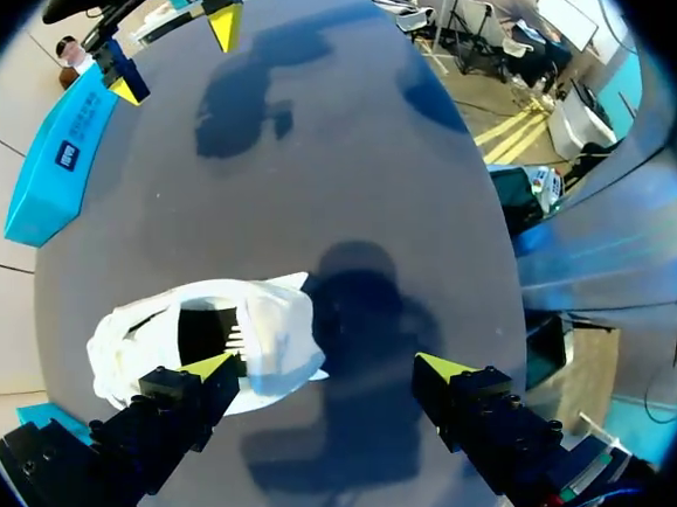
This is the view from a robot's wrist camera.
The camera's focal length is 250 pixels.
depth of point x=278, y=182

24.3cm

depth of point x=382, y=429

18.8cm

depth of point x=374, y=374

20.1cm

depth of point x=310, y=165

24.5cm

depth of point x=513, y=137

111.0cm

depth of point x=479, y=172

23.7cm

